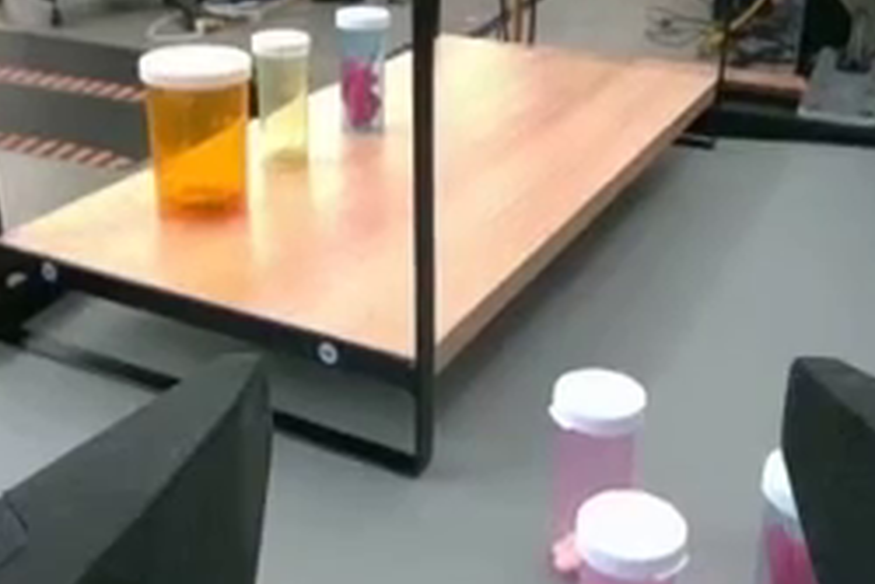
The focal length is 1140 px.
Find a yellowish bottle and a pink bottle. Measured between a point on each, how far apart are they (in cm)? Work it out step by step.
Yellowish bottle: pixel (190, 75), depth: about 47.3 cm
Pink bottle: pixel (635, 533), depth: about 27.0 cm
Difference in the image plane: about 20.0 cm
Depth difference = 47.3 - 27.0 = 20.3 cm
Distance = sqrt(difference in the image plane^2 + depth difference^2) = sqrt(20.0^2 + 20.3^2) = 28.5 cm
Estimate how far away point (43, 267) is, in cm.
46.2
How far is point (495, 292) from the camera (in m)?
0.449
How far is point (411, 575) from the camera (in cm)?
36.3
